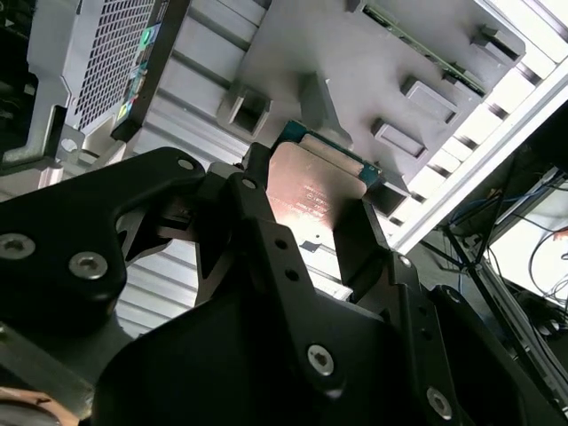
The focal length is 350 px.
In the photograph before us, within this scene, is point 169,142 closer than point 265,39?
No

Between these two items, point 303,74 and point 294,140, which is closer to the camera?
point 294,140

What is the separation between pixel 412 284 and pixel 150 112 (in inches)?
12.87

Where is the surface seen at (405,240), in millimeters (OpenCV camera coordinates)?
(156, 38, 449)

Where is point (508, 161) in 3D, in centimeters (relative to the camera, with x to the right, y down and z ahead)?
(83.3, -18.2, 128.8)

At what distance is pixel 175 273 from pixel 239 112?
0.842 feet

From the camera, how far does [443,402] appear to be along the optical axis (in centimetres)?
6.7

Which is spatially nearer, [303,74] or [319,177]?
[319,177]

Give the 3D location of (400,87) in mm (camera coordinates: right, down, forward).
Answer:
(112, -117, 332)

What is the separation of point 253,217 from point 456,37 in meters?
0.311

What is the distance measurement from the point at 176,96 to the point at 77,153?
158 millimetres

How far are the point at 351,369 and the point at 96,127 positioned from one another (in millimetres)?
263

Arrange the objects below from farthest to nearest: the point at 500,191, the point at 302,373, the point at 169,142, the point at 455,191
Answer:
the point at 500,191 → the point at 455,191 → the point at 169,142 → the point at 302,373

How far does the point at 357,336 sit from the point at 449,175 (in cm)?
36.5

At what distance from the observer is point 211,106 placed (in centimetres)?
35.1

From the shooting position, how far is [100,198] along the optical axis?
0.079m

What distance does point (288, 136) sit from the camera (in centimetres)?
13.4

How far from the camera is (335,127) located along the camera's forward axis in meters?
0.221

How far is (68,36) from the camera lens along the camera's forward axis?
161 millimetres

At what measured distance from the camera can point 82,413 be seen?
0.059 m

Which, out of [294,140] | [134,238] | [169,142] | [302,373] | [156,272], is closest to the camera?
[302,373]

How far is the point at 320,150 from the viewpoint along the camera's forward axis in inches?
5.39

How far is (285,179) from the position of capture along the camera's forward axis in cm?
14.3
